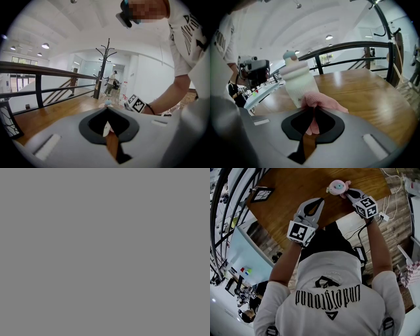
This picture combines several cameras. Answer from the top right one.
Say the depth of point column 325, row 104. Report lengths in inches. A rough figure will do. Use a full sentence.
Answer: From the viewpoint of this photo, point column 325, row 104 is 4 in away.
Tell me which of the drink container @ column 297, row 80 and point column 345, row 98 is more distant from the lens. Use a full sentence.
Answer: Of the drink container @ column 297, row 80 and point column 345, row 98, the one farther from the camera is point column 345, row 98.
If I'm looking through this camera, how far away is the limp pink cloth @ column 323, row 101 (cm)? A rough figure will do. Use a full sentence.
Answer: Seen from the camera, the limp pink cloth @ column 323, row 101 lies at a depth of 11 cm.
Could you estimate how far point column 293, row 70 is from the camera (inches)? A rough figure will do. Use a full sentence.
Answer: Point column 293, row 70 has a depth from the camera of 3 in.
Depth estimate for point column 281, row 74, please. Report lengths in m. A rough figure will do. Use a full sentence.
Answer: The distance between the lens and point column 281, row 74 is 0.09 m.
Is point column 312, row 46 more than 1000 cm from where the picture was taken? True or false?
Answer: false
